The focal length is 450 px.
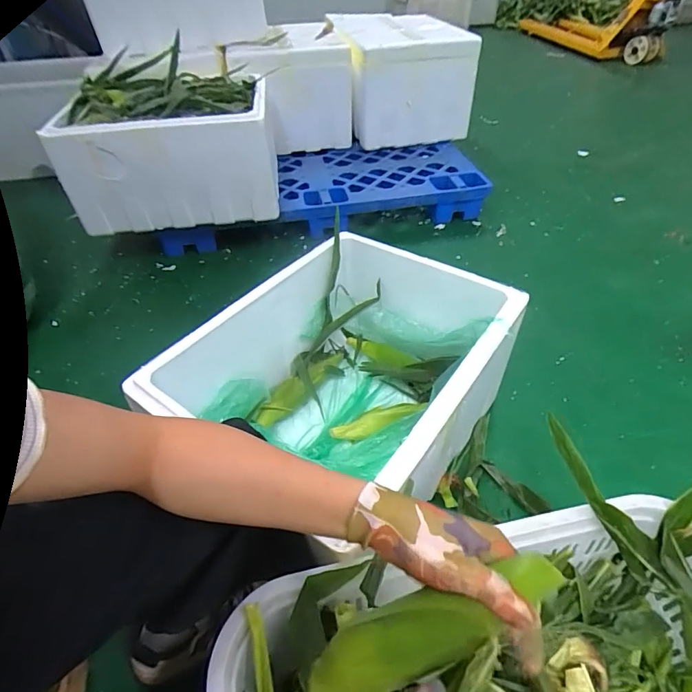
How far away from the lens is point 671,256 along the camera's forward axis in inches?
60.52

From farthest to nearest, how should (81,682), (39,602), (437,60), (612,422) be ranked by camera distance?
(437,60), (612,422), (81,682), (39,602)

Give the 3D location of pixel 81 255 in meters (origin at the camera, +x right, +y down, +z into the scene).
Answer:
(-0.888, -0.304, 1.500)

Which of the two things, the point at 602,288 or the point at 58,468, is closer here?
the point at 58,468

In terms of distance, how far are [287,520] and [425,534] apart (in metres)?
0.113

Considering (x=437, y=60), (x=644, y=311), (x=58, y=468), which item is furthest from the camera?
(x=437, y=60)

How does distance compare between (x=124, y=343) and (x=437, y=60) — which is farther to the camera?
(x=437, y=60)

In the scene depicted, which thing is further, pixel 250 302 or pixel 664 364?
pixel 664 364

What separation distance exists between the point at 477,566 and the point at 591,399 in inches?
35.94

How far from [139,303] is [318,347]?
62.3 cm

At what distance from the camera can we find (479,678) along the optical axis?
288 mm

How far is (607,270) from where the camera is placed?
4.881 feet

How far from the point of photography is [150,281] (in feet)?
4.626

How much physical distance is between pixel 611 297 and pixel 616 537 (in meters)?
1.031

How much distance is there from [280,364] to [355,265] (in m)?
0.290

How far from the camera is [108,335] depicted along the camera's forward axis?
1.238 m

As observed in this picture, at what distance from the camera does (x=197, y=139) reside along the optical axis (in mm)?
1179

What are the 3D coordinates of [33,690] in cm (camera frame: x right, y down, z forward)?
(-29.0, 32.0, 41.4)

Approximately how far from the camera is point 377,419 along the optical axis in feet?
3.033

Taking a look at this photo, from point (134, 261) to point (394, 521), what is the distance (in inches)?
55.39

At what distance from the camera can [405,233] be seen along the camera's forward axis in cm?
160.4

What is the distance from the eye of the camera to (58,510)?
1.465 feet

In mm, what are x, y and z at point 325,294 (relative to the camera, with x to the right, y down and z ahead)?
(-48, -116, 1014)
